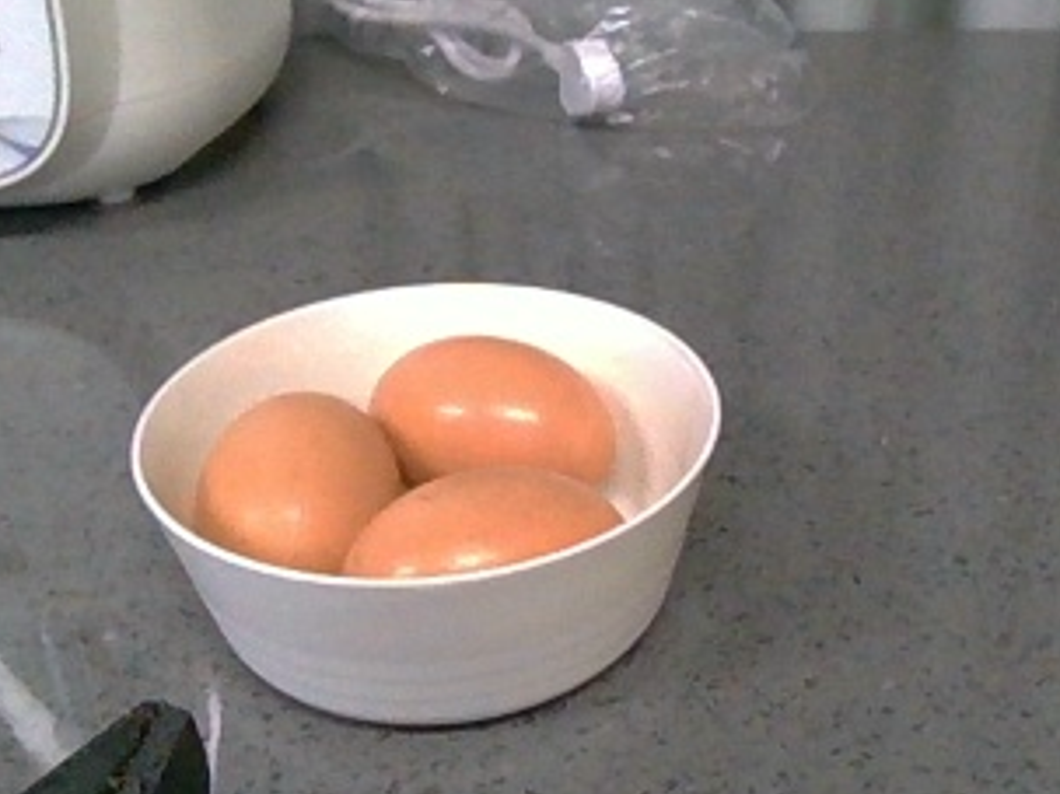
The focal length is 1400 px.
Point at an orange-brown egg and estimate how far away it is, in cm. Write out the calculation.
Location: (463, 403)
Edges: (372, 407), (606, 412)
Size in pixels = √((606 - 372)² + (412 - 407)²) = 234 px
Actual size ≈ 5.2 cm
Distance = focal length × actual size / size in pixels = 1400 × 5.2 / 234 = 31.1 cm
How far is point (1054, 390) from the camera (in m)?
0.386
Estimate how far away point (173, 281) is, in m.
0.451
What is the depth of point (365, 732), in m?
0.270
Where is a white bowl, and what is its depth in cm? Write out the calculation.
Location: (439, 648)
Edges: (148, 503), (690, 503)
Size in pixels = 690 - 148 = 542 px
Actual size ≈ 10.4 cm
Distance = focal length × actual size / size in pixels = 1400 × 10.4 / 542 = 26.9 cm
